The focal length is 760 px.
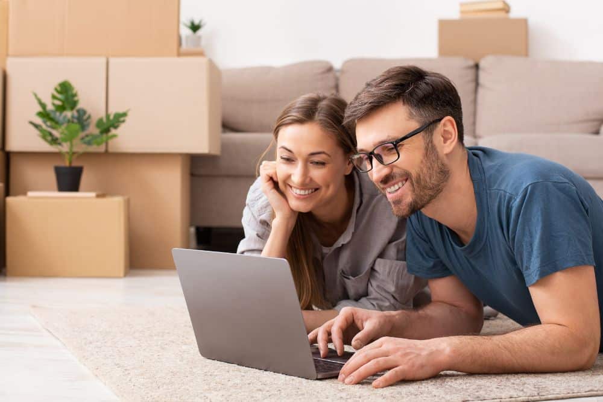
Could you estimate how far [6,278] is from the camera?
285cm

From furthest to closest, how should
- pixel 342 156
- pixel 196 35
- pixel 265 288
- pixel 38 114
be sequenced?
1. pixel 196 35
2. pixel 38 114
3. pixel 342 156
4. pixel 265 288

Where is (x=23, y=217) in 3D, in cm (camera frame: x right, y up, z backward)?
(-106, -6, -289)

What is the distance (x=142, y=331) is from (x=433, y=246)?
754 millimetres

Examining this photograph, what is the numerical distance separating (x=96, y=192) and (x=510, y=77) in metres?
2.19

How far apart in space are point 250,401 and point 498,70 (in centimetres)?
317

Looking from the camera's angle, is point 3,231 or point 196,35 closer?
point 3,231

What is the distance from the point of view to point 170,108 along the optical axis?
3068mm

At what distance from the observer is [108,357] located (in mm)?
1552

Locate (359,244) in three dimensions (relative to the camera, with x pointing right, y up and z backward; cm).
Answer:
(14, -10, -181)

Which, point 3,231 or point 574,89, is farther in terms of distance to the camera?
point 574,89

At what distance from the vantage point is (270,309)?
1272 millimetres

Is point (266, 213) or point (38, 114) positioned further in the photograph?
point (38, 114)

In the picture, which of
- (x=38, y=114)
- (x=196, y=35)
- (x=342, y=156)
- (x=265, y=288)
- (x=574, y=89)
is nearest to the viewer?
(x=265, y=288)

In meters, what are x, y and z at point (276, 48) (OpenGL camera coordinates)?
(-0.16, 0.95, -4.75)

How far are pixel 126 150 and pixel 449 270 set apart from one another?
1832mm

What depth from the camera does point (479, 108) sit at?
3992mm

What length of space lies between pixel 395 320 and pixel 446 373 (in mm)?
175

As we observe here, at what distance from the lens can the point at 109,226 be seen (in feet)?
9.53

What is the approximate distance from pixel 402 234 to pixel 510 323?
0.46 metres

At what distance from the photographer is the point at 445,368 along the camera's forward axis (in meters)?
1.26

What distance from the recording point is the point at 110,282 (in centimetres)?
278

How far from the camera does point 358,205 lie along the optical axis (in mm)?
1796
